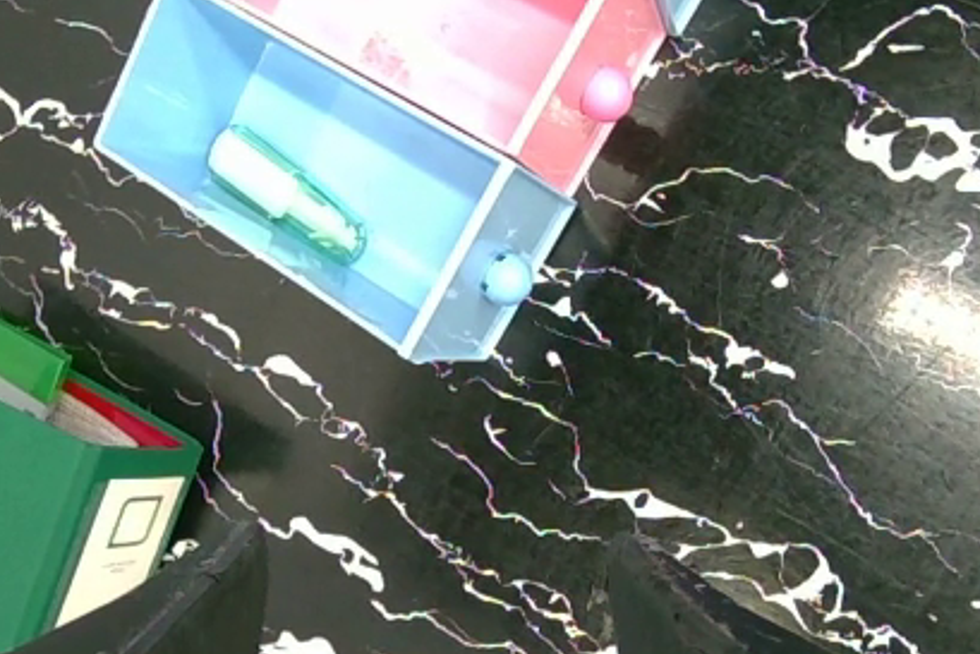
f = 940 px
Say whether the pink bin at [490, 8] is less than 20 cm from the pincer tips.
(A) Yes (B) No
=> B
gripper to the light blue bin at [197, 73]: go left or go right?
(A) right (B) left
=> B
From the fingertips, how far forward (along the gripper axis) is the light blue bin at [197, 73]?
(A) 16.6 cm (B) 28.8 cm
=> B
